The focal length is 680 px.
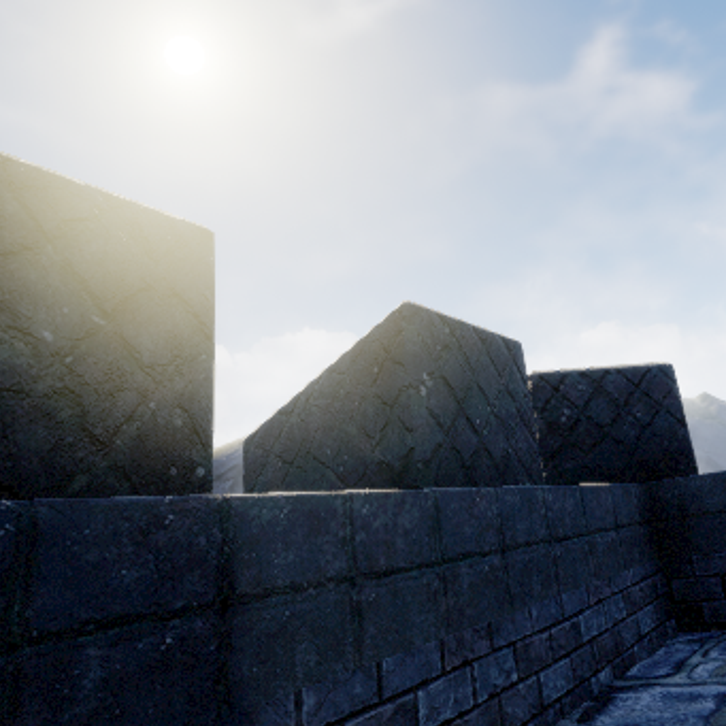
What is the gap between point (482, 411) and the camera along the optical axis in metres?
3.88

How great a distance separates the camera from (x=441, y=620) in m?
2.69

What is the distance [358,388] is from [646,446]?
9.99 feet

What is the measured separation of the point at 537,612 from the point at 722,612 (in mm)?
2230

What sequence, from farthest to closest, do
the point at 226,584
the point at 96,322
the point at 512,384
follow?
the point at 512,384 > the point at 96,322 > the point at 226,584

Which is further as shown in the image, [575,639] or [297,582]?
[575,639]

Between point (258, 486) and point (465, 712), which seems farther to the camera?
point (258, 486)

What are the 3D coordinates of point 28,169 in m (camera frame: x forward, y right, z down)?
(2.07, -0.94, -0.57)

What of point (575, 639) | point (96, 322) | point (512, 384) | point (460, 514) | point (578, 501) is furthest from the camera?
point (512, 384)

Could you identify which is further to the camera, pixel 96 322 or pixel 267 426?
pixel 267 426

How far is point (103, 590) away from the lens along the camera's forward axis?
1726 millimetres

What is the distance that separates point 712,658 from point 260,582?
3.13 m

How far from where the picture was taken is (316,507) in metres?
2.30

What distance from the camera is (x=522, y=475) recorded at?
13.4ft

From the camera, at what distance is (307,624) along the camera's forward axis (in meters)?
2.18

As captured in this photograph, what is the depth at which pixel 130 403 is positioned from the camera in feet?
7.19

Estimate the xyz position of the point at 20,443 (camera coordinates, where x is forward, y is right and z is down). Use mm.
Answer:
(1931, -845, 186)

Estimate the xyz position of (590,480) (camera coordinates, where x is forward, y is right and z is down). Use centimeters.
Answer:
(537, 183, 92)

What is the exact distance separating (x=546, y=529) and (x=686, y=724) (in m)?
1.01

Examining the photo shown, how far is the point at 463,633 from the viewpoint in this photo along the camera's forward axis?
2.80 metres

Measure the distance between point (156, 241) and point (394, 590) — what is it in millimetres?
1446

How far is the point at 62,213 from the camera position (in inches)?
83.7

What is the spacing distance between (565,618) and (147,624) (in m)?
2.39
